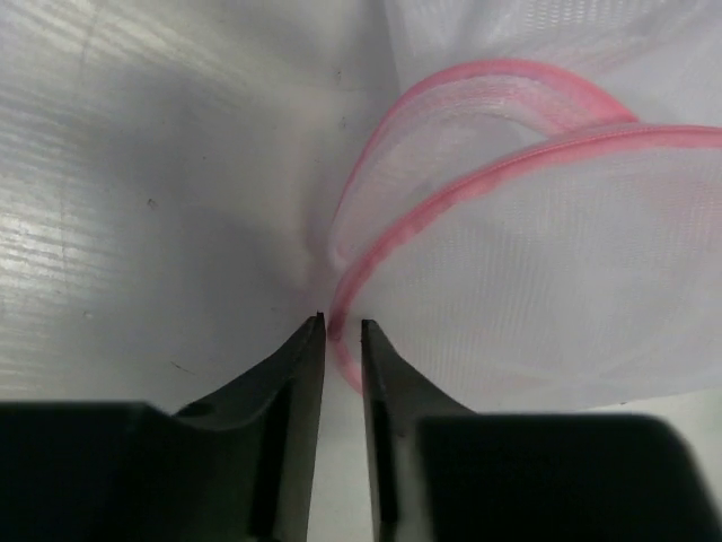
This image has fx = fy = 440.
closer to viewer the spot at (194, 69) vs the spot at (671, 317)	The spot at (194, 69).
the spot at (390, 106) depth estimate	15.2 centimetres.
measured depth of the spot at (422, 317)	16.7 centimetres.
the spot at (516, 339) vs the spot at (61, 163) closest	The spot at (61, 163).
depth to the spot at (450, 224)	15.7 centimetres.
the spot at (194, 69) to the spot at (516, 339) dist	15.3 centimetres.
